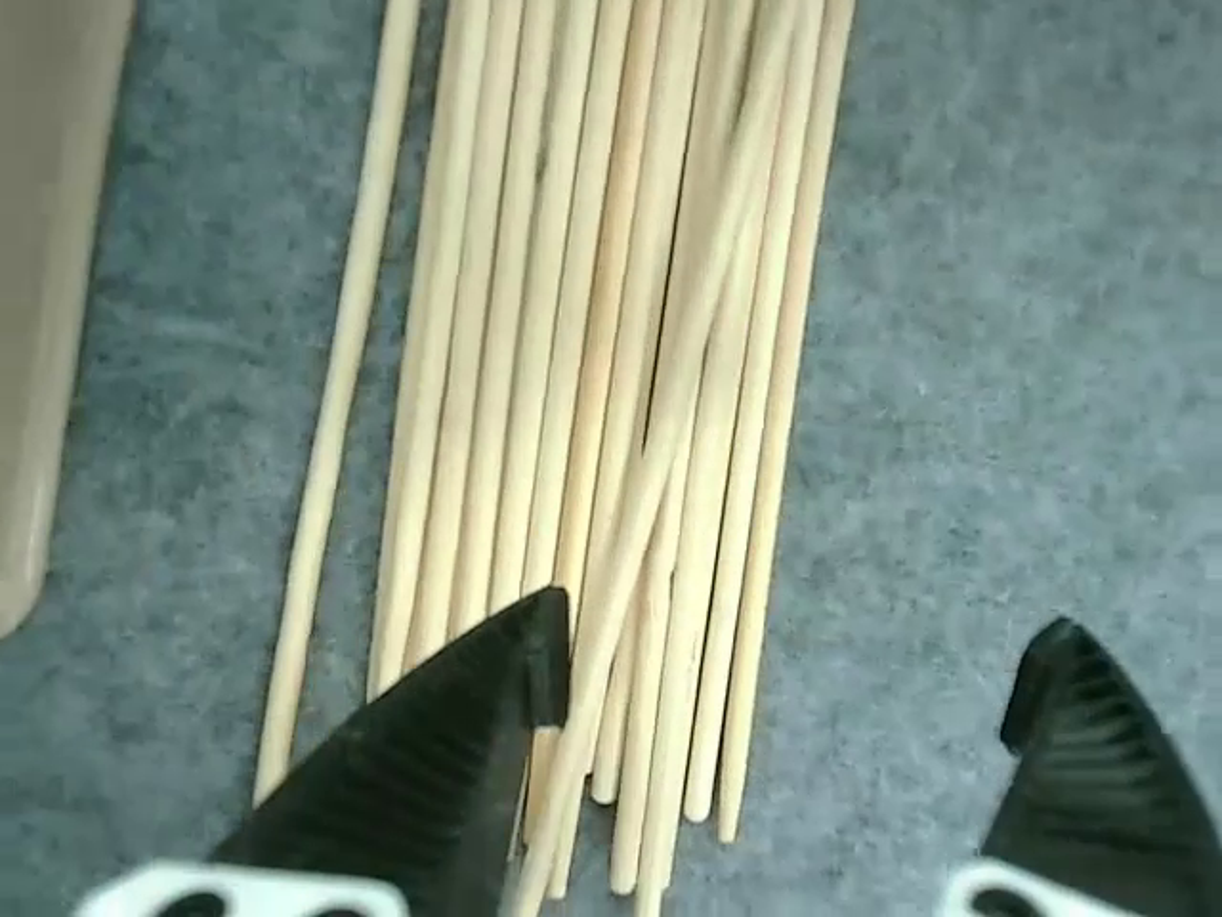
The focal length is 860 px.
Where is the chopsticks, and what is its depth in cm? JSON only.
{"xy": [611, 363], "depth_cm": 17.6}
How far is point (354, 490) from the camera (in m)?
0.175
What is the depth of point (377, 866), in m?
0.079
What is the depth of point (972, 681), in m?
0.192
